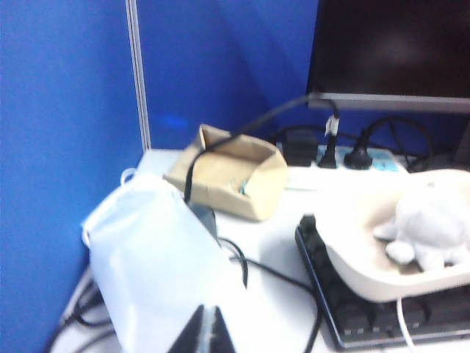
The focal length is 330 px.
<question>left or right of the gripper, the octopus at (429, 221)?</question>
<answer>right</answer>
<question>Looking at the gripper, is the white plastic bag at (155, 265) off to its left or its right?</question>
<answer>left</answer>
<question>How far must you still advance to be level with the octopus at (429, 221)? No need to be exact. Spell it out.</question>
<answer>fifteen centimetres</answer>
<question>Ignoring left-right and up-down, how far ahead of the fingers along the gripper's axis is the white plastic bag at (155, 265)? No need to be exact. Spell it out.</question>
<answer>thirteen centimetres</answer>
